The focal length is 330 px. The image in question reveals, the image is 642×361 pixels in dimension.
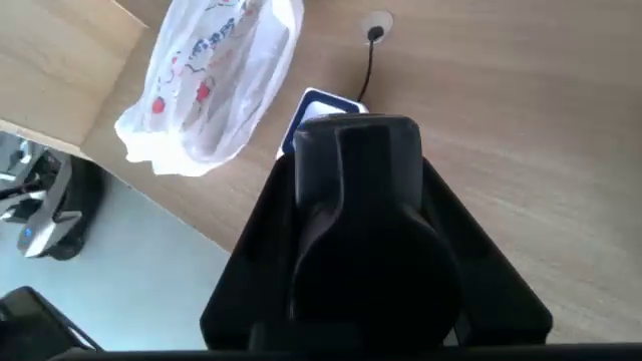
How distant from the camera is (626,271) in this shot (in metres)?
0.285

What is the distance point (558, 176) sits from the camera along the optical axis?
1.081 ft

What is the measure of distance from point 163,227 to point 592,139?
1714 millimetres

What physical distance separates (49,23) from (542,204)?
0.876 meters

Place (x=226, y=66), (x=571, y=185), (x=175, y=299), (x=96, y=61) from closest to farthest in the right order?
1. (x=571, y=185)
2. (x=226, y=66)
3. (x=96, y=61)
4. (x=175, y=299)

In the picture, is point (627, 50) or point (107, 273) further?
point (107, 273)

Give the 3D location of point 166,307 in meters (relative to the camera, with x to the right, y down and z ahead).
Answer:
(-0.696, 0.584, 1.473)

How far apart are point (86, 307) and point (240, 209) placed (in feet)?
5.684

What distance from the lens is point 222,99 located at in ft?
1.880

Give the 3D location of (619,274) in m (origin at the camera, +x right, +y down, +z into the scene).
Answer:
(0.269, 0.085, 0.287)

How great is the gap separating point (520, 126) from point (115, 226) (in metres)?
1.995

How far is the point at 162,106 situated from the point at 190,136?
0.077 meters

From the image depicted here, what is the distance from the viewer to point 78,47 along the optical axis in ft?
2.220

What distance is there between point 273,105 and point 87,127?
508 millimetres

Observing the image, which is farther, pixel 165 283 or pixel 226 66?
pixel 165 283

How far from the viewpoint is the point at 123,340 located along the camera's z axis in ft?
4.946

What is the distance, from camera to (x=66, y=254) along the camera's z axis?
181.6cm

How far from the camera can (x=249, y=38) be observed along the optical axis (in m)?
0.567

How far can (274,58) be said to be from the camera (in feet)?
1.767

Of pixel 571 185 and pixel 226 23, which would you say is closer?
pixel 571 185

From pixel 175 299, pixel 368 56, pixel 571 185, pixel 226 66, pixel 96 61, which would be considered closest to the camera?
pixel 571 185

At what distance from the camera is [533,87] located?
0.368 m

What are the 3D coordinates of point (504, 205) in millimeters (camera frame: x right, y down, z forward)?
(196, 27, 342)
